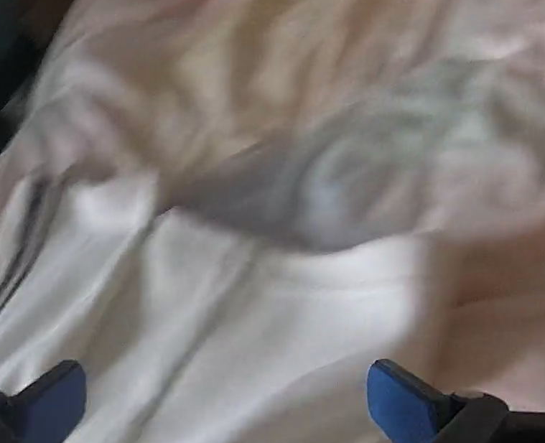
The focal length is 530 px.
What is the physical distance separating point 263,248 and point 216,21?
31.9 cm

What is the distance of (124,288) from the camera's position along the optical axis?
347 mm

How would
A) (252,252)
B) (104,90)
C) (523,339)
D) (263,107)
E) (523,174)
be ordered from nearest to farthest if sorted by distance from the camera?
(523,339), (523,174), (252,252), (263,107), (104,90)

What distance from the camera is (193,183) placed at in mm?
394

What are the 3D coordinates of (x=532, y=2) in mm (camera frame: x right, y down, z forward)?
(167, -140, 292)

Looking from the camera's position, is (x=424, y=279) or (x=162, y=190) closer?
(x=424, y=279)

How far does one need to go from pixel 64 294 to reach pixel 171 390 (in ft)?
0.552

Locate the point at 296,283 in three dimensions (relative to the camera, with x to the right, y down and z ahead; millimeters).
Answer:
(12, 32, 274)

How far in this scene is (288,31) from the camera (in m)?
0.440

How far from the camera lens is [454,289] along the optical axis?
0.716ft

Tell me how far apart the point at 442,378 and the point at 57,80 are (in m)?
0.608

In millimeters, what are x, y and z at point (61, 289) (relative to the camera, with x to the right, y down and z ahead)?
(-168, 54, 402)

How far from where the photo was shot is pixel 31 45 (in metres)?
1.527

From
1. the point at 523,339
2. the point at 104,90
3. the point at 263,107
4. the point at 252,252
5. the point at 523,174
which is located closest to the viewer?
the point at 523,339

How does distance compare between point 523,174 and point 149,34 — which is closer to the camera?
point 523,174

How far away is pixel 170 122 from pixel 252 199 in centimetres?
15.3

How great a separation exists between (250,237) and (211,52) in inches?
9.47

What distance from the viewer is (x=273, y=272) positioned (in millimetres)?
290

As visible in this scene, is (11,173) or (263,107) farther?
(11,173)

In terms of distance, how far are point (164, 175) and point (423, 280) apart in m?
0.260

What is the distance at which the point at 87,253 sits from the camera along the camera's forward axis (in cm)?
40.9

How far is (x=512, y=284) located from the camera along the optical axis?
0.218 metres

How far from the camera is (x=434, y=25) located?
0.344 m
